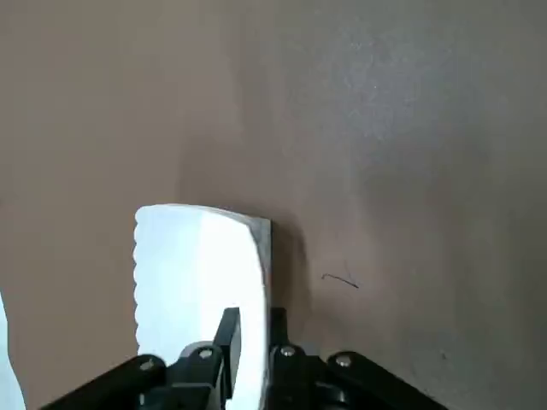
Question: What is the range offset of the point at (292, 40) behind the point at (519, 33)?
A: 1.7 inches
B: 1.1 inches
Answer: A

Question: Along the optical axis, what's the offset from the point at (351, 155) to the point at (32, 127)?
A: 2.7 inches
B: 4.8 inches
C: 8.4 inches
D: 1.6 inches
Answer: B

Question: Tell me how far into the scene the point at (487, 170) sits, measured from the camera.
A: 2.7 inches
B: 5.7 inches
Answer: B

